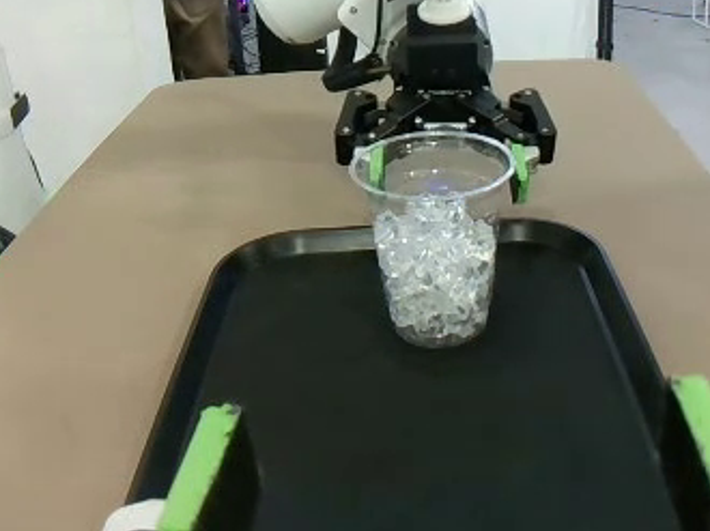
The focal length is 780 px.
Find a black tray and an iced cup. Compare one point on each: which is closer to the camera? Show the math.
Black tray: at (465, 495), depth: about 32.2 cm
Iced cup: at (435, 188), depth: about 42.7 cm
Depths: 32.2 < 42.7
Closer to the camera: black tray
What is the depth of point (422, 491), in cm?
32.7
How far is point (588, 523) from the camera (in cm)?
29.7
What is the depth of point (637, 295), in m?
0.446
